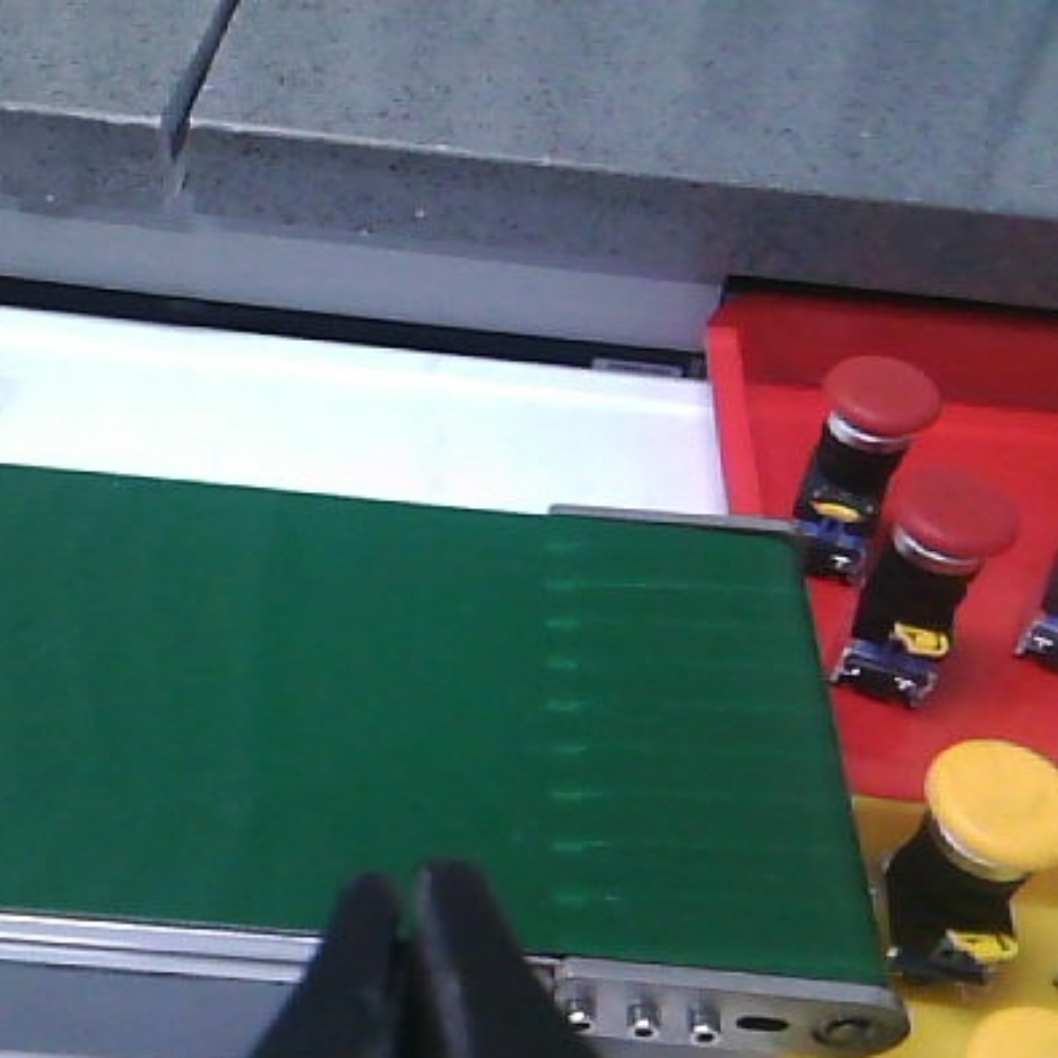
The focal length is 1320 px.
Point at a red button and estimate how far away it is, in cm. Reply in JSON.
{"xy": [877, 395], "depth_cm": 43.4}
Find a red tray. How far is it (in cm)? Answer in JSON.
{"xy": [1043, 389], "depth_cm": 54.9}
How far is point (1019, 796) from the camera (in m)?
0.328
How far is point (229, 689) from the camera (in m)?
0.346
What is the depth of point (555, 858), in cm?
31.8
